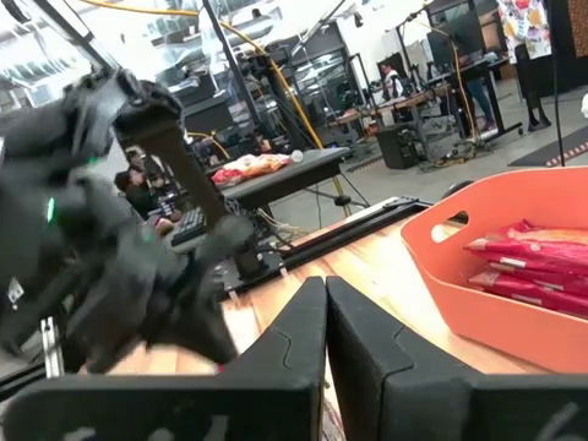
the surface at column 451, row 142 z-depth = 4060 millimetres
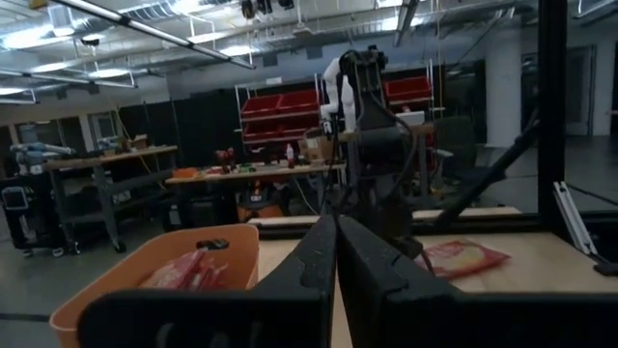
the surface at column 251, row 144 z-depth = 3623 millimetres
